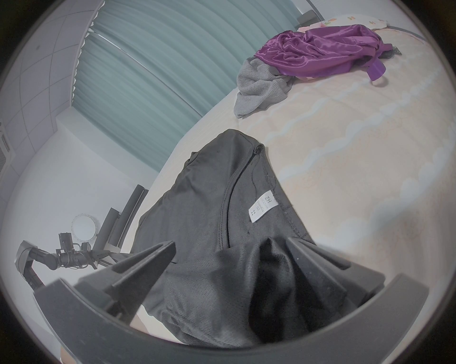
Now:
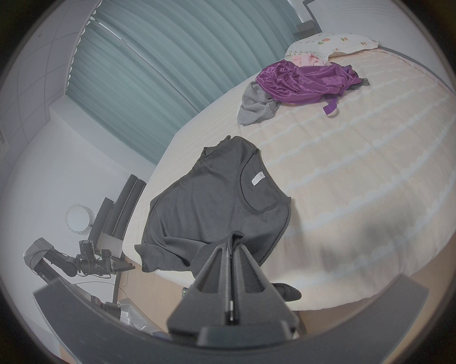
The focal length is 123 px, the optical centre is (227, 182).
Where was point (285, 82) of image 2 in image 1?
[296, 47]
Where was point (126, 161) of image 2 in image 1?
[133, 170]
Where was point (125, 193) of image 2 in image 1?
[131, 204]
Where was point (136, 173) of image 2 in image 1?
[142, 183]
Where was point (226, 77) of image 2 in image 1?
[229, 78]
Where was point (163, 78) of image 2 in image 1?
[163, 84]
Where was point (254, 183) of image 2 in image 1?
[254, 218]
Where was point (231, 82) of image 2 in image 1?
[234, 83]
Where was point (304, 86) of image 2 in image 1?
[324, 49]
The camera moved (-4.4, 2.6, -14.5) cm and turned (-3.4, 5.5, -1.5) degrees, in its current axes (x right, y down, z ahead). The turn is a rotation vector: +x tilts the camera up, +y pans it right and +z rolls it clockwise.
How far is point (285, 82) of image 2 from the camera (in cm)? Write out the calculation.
In image 1: (296, 47)
Lens distortion: too large to triangulate
Depth ≈ 28.6 cm
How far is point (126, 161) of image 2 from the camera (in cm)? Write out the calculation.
In image 1: (133, 170)
Lens distortion: too large to triangulate
Depth ≈ 198.9 cm
